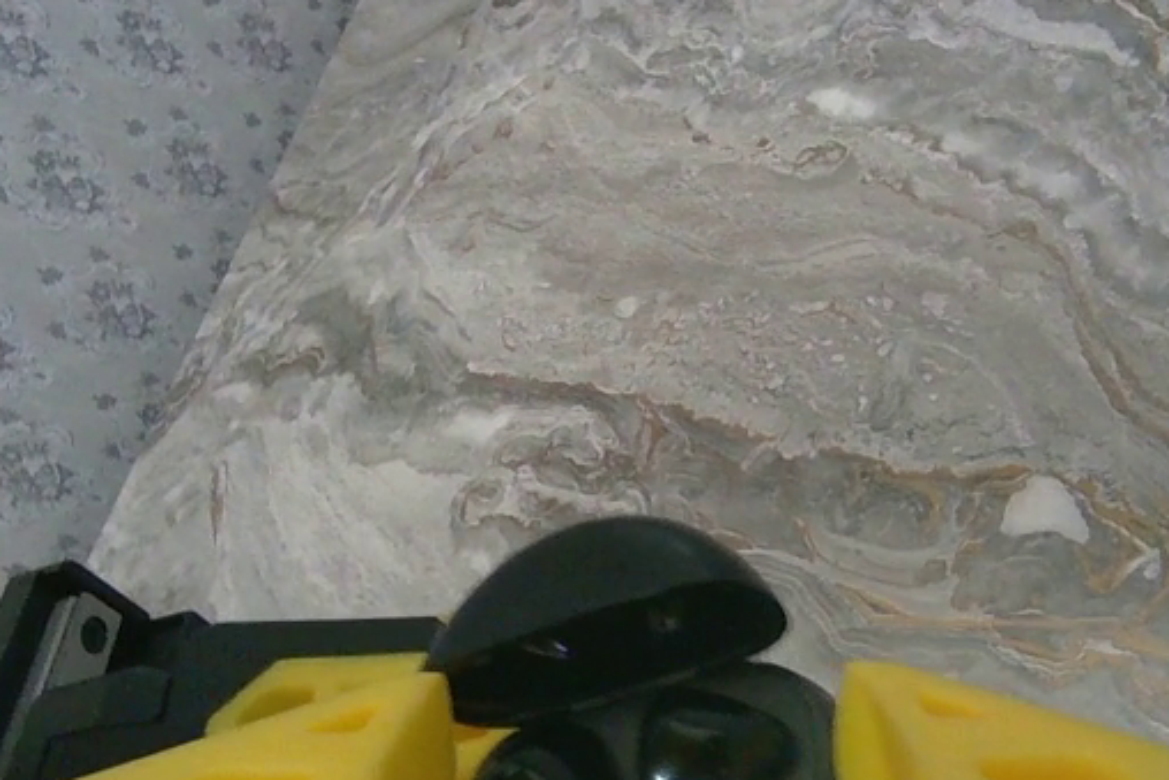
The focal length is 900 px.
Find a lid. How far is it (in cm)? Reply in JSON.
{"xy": [610, 608], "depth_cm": 9.2}
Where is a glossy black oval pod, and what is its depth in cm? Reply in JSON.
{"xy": [661, 774], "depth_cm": 9.2}
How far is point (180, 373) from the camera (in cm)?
56.8
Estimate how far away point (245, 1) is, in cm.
66.0
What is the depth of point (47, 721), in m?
0.125
